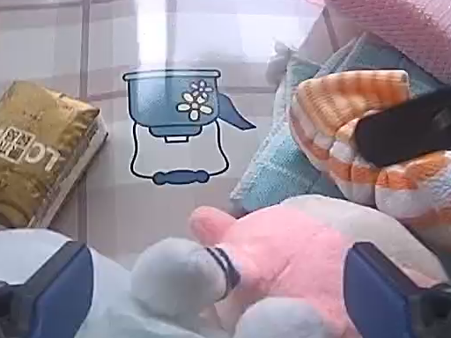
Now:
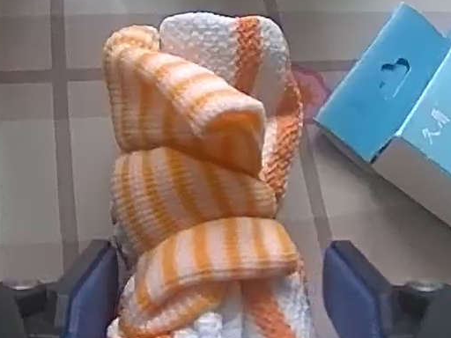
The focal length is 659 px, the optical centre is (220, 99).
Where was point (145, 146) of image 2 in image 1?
out of view
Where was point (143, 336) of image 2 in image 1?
out of view
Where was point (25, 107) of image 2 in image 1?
out of view
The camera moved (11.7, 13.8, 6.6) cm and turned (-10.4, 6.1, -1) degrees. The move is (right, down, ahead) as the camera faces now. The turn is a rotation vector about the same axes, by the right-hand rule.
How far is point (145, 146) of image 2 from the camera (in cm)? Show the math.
Same point in image 1: out of view, so can't triangulate
Depth ≈ 14.5 cm
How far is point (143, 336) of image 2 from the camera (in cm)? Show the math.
Same point in image 1: out of view, so can't triangulate
Depth ≈ 12.6 cm
